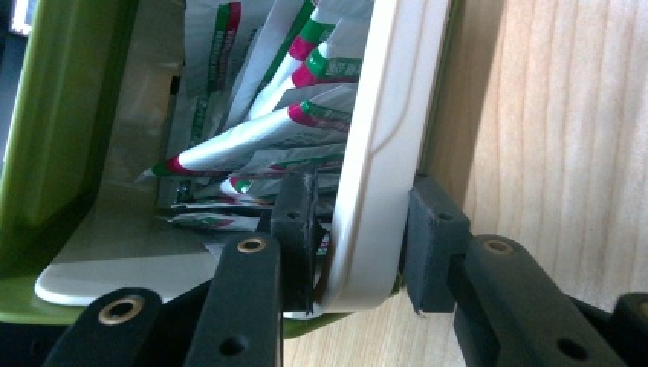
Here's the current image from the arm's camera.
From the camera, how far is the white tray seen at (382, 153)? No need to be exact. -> 0.09 m
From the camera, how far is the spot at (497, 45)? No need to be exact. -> 0.12 m
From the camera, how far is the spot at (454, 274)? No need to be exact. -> 0.07 m
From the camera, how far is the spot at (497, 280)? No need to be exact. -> 0.06 m
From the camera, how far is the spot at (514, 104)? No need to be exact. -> 0.11 m
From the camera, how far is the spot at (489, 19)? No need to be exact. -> 0.12 m
